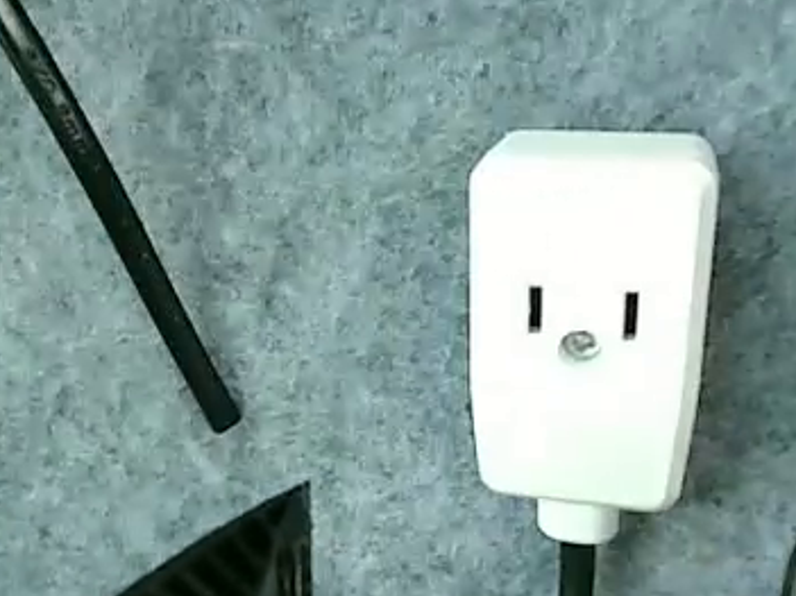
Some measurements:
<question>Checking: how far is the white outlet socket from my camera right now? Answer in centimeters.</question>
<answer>12.6 cm</answer>
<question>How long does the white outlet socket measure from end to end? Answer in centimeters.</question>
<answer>5.5 cm</answer>
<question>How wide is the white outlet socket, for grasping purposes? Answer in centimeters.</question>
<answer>2.8 cm</answer>
